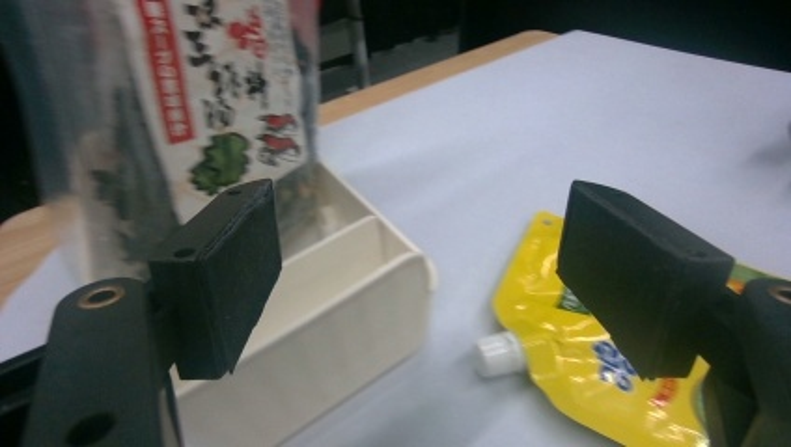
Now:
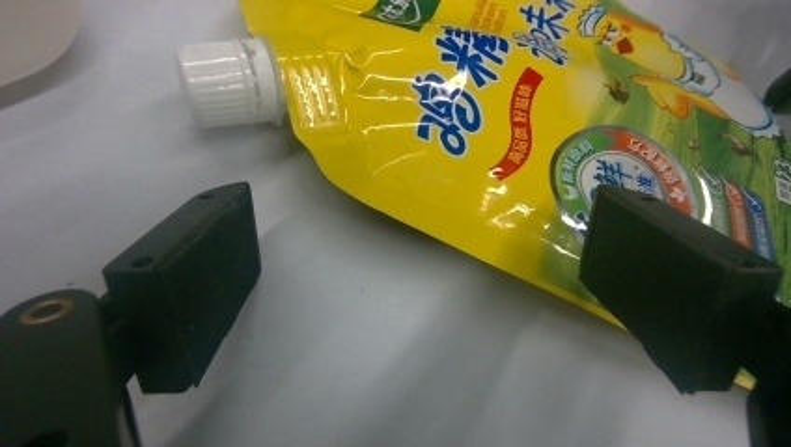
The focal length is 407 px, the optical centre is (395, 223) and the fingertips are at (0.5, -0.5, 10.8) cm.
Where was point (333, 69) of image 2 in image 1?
[548, 344]
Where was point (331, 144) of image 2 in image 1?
[552, 384]
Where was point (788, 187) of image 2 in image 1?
out of view
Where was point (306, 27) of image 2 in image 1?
[529, 317]
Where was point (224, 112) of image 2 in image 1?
[498, 369]
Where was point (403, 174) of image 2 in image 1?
[596, 402]
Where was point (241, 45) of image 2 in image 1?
[505, 337]
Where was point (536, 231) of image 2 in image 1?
[688, 444]
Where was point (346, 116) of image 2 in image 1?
[559, 369]
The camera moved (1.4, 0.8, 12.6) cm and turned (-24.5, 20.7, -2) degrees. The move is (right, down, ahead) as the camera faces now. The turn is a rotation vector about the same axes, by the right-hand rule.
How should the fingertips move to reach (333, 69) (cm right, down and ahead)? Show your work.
In image 1: (548, 344)
Lens distortion: small
With the camera's turn undone = (548, 344) rotated by (24.5, -20.7, 2) degrees = (389, 165)
Disparity in y = 165 - 69 = 96 px
Pixels from centre = 165 - 223 = -58 px
Depth = (focal length × move down - pixels from centre × move ahead) / disparity = (407 × 0.8 - (-58) × 12.6) / 96 = (325.6 - (-730.8)) / 96 = 1056.4 / 96 = 11.0 cm
Right of the camera = (x - centre x) × depth / focal length = (333 - 395) × 11.0 / 407 = -1.7 cm
Down from the camera = (y - centre y) × depth / focal length = (69 - 223) × 11.0 / 407 = -4.2 cm
From the fingertips = (right, down, depth) - fingertips = (-1.7, -4.2, 11.0) - (0.5, -0.5, 10.8) = (-2.2, -3.7, 0.2) cm
Between the fingers? no
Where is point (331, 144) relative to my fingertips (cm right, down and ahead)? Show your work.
In image 1: (552, 384)
Lens distortion: small
With the camera's turn undone = (552, 384) rotated by (24.5, -20.7, 2) degrees = (389, 199)
Disparity in x = 389 - 331 = 58 px
Pixels from centre = 389 - 395 = -6 px
Depth = (focal length × move right - pixels from centre × move ahead) / disparity = (407 × 1.4 - (-6) × 12.6) / 58 = (569.8 - (-75.6)) / 58 = 645.4 / 58 = 11.1 cm
Right of the camera = (x - centre x) × depth / focal length = (331 - 395) × 11.1 / 407 = -1.7 cm
Down from the camera = (y - centre y) × depth / focal length = (144 - 223) × 11.1 / 407 = -2.2 cm
From the fingertips = (right, down, depth) - fingertips = (-1.7, -2.2, 11.1) - (0.5, -0.5, 10.8) = (-2.2, -1.7, 0.3) cm
Between the fingers? maybe
